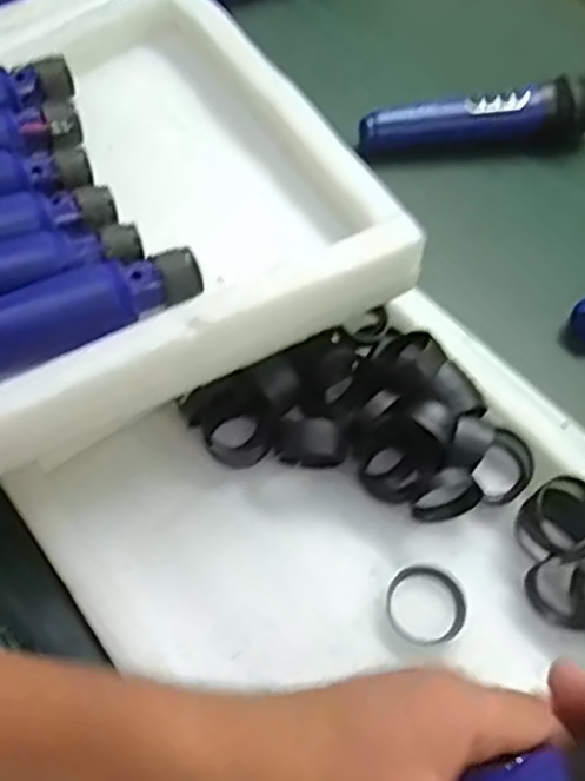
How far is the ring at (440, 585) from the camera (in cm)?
45.2
